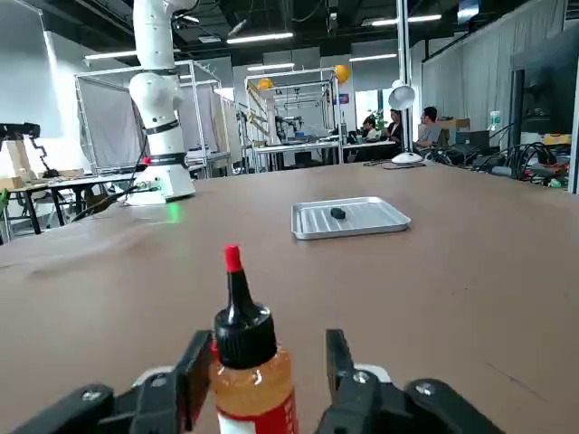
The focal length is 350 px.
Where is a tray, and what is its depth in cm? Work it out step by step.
Pixel: (350, 218)
Edge pixels: (291, 222), (401, 212)
Size in the image = √((401 - 291)² + (222 - 212)²) = 110 px
Actual size ≈ 20.1 cm
Distance from the camera = focal length × actual size / size in the image = 350 × 20.1 / 110 = 64.0 cm
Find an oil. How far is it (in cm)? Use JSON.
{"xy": [251, 363], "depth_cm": 12.2}
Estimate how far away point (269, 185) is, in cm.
129.2
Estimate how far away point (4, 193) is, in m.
2.76
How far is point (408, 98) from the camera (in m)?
1.47
